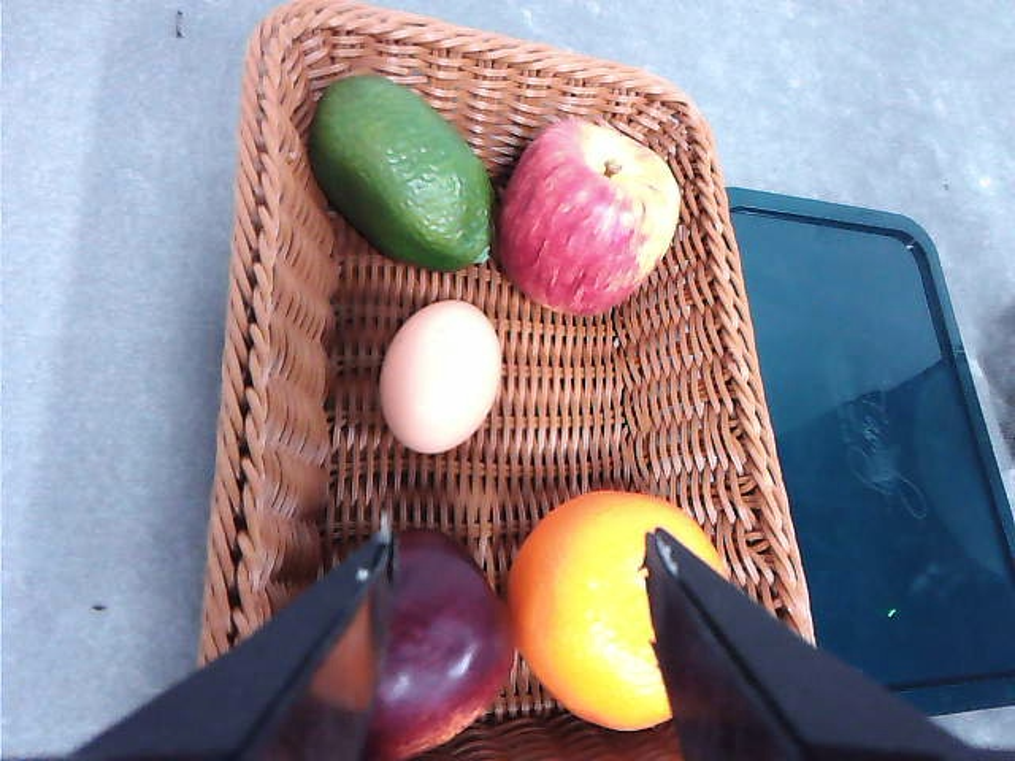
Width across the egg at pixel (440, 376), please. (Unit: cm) About 4.5 cm, judging by the image.
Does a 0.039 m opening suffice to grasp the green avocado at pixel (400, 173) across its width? no
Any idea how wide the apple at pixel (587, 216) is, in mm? I'd say 68 mm.
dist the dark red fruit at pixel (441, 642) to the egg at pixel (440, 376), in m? The distance is about 0.092 m.
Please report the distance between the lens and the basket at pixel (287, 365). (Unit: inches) 9.5 in from the camera.
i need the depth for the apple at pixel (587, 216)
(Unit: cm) Maybe 27.0 cm.
